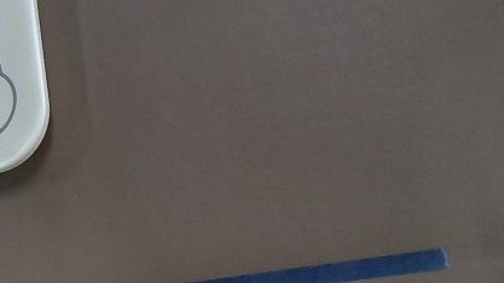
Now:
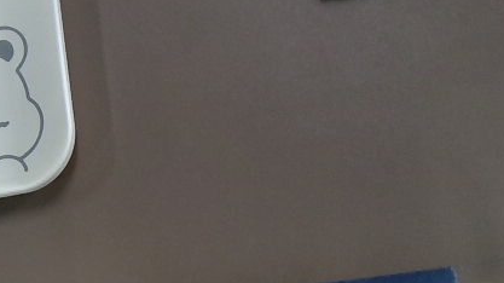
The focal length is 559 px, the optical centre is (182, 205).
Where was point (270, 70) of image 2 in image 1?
[254, 43]
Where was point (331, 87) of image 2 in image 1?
[318, 61]
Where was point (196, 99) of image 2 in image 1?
[176, 74]
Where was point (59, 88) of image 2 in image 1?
[33, 63]
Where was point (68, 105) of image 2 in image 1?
[42, 81]
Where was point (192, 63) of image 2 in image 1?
[173, 36]
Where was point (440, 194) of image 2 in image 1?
[431, 172]
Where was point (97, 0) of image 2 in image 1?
out of view
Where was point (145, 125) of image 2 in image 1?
[123, 101]
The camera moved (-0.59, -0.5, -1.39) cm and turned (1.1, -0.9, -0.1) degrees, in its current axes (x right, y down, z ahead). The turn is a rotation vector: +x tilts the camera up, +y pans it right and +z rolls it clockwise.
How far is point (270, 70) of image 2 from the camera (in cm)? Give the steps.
In image 1: (254, 43)
Lens distortion: small
Without the rotation = (254, 43) rotated by (-1.1, 0.9, 0.1) degrees = (263, 54)
Shift in y = 54 - 70 = -16 px
Pixels from centre = 54 - 205 = -151 px
Depth = (focal length × move down - pixels from centre × move ahead) / shift = (559 × (-0.5) - (-151) × (-1.39)) / (-16) = (-279.5 - 209.89) / (-16) = -489.39 / (-16) = 30.6 cm
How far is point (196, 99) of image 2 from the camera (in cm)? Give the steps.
In image 1: (176, 74)
Lens distortion: small
Without the rotation = (176, 74) rotated by (-1.1, 0.9, 0.1) degrees = (185, 85)
Shift in y = 85 - 99 = -14 px
Pixels from centre = 85 - 205 = -120 px
Depth = (focal length × move down - pixels from centre × move ahead) / shift = (559 × (-0.5) - (-120) × (-1.39)) / (-14) = (-279.5 - 166.8) / (-14) = -446.3 / (-14) = 31.9 cm
